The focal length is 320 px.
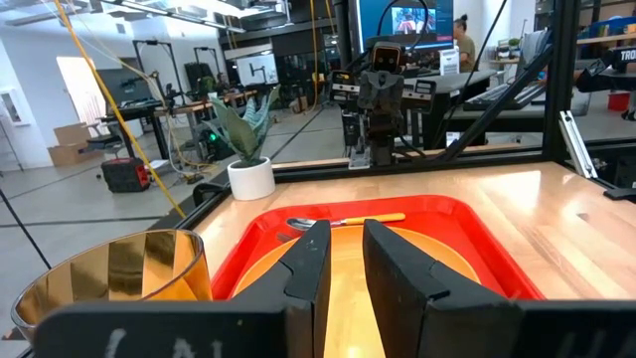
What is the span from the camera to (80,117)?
5.17 meters

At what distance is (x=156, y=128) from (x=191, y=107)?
0.63 m

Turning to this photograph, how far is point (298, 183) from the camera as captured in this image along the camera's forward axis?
0.78 m

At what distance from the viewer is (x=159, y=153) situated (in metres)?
4.62

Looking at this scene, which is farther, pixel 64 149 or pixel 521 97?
pixel 64 149

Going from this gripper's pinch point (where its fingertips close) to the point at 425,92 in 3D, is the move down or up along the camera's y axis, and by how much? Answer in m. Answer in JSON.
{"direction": "up", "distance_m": 0.174}

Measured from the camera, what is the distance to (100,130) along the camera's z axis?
16.370 feet

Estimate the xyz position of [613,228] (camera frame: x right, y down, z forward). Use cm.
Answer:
(38.7, 6.1, 42.0)

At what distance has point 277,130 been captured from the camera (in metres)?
5.60

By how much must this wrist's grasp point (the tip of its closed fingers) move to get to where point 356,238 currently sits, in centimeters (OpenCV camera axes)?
(3.7, 5.6, 32.5)

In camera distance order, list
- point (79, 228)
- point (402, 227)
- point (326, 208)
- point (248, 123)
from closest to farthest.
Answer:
point (402, 227) → point (326, 208) → point (248, 123) → point (79, 228)

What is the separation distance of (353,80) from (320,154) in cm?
323.2

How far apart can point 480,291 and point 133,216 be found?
11.753 feet

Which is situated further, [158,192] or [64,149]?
[64,149]

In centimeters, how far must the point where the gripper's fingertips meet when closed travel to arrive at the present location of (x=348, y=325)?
24.4

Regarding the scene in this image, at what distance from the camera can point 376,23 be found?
3.645 feet

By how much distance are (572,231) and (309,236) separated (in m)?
0.48

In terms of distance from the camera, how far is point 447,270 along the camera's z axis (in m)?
0.07

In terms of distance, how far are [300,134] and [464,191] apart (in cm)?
470.9

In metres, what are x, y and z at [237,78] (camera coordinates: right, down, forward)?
(-1.486, -1.846, 5.692)

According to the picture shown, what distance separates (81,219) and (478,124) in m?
3.77

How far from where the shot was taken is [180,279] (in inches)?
6.17

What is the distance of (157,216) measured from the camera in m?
3.03

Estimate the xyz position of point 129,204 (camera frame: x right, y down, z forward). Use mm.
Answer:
(-2063, 238, 3451)

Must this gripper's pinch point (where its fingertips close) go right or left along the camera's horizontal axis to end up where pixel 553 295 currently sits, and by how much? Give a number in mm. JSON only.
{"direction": "right", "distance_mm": 226}

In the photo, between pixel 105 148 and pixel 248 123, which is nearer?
pixel 248 123

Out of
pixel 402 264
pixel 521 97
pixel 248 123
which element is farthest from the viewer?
pixel 521 97
